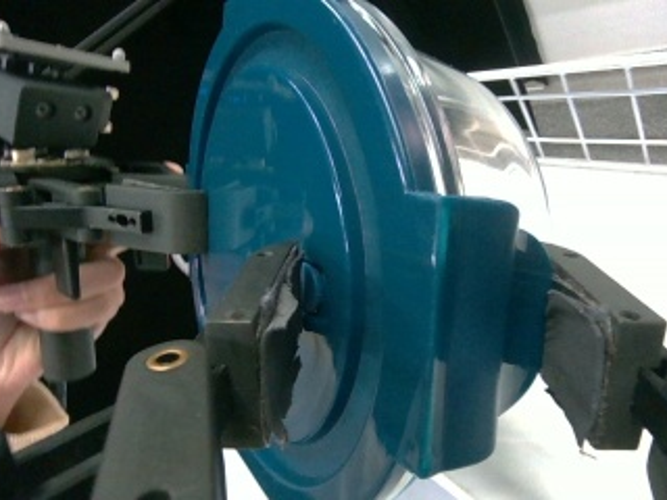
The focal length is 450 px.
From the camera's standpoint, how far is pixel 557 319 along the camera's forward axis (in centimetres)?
7.6

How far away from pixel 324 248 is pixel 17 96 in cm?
19.1

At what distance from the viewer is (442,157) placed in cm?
7.4

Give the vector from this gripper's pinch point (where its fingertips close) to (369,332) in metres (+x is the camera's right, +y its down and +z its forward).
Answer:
(-0.012, 0.009, -0.028)

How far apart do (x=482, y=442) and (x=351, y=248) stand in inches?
1.60

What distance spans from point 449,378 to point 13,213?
0.185 m

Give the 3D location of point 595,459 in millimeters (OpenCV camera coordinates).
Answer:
(172, 138, 282)

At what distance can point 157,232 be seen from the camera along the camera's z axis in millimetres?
180

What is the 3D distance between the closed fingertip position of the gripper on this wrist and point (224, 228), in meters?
0.096

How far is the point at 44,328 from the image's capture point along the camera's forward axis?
25.2 centimetres

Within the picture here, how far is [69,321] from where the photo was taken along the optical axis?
25.2cm

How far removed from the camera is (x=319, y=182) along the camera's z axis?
3.70 inches

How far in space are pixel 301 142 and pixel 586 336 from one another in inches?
2.71

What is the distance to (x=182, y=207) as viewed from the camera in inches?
7.03

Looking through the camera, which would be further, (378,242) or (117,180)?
(117,180)

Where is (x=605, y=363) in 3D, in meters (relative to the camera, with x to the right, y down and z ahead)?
(0.040, 0.017, 0.064)

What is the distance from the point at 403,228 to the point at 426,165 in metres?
0.011

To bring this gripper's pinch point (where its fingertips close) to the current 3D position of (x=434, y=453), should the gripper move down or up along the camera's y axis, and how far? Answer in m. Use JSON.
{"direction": "down", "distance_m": 0.027}

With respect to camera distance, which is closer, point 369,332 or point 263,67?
point 369,332

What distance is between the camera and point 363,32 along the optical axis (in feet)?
0.266

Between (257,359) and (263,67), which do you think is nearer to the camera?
(257,359)

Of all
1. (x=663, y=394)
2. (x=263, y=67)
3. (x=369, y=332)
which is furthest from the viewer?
(x=263, y=67)

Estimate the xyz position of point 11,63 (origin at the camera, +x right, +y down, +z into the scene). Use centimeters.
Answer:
(-13.9, -8.1, 21.0)

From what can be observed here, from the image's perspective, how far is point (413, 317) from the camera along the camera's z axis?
71 mm

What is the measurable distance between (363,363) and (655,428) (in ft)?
0.157

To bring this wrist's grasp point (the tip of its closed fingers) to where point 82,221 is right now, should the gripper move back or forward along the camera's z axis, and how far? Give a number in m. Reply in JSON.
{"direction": "forward", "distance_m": 0.074}

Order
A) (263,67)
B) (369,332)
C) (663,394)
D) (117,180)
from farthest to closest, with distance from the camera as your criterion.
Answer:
(117,180)
(263,67)
(369,332)
(663,394)
